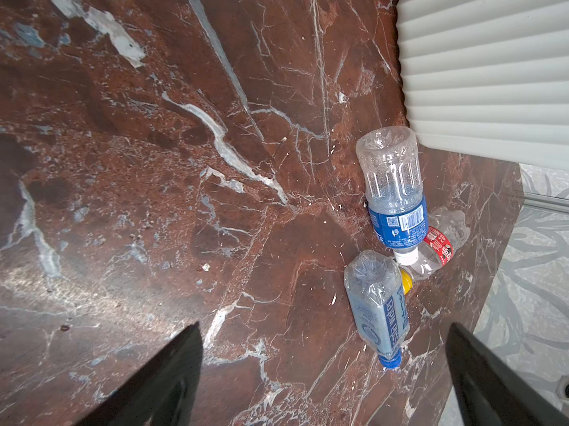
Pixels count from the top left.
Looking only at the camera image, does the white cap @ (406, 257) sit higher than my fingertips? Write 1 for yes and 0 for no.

1

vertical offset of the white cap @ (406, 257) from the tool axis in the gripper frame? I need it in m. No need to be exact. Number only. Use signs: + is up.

-0.13

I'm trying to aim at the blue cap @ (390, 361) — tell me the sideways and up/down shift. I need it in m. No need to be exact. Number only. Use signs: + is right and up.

+0.09, -0.27

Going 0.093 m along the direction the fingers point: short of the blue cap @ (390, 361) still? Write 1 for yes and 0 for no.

1

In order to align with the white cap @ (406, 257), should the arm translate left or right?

right

